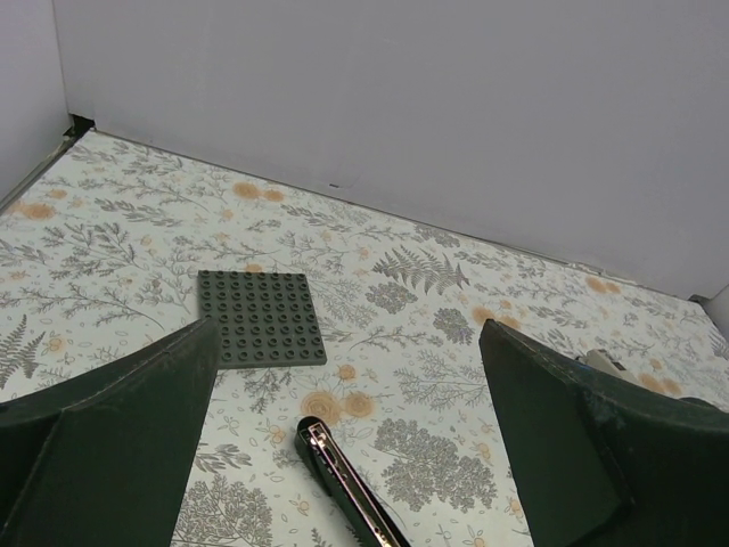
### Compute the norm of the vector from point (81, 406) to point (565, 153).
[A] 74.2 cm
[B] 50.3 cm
A

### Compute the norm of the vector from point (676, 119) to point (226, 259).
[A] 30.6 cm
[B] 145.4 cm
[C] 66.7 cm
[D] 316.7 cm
C

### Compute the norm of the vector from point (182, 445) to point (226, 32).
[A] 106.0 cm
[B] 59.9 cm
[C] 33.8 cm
B

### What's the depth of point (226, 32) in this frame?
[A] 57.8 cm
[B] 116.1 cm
A

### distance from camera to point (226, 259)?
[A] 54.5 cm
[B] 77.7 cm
A

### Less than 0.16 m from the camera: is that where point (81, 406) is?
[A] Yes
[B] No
A

